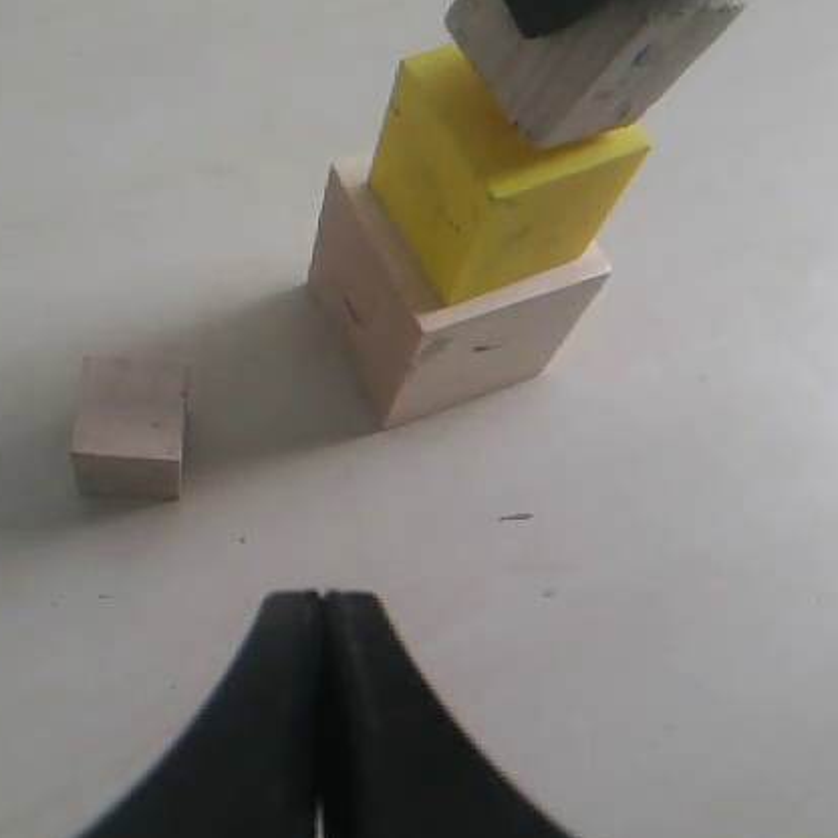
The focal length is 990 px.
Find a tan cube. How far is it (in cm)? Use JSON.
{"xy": [426, 355], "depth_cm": 35.8}
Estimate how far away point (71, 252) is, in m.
0.431
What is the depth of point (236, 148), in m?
0.469
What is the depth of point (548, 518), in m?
0.400
